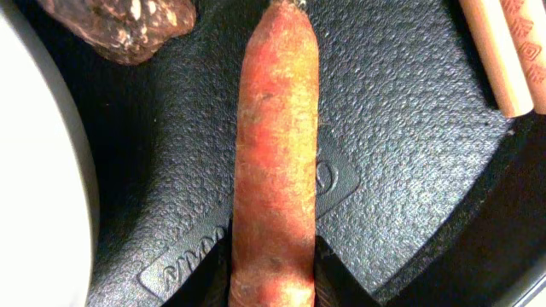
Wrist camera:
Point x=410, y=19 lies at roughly 8 cm from the camera.
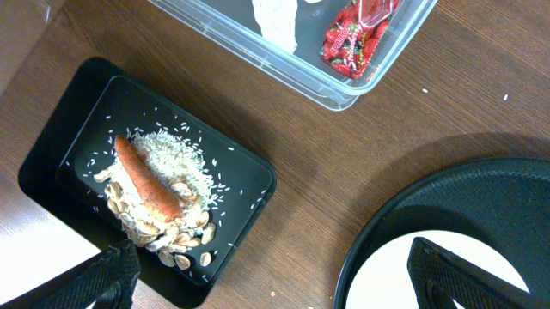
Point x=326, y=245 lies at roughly 33 cm from the camera.
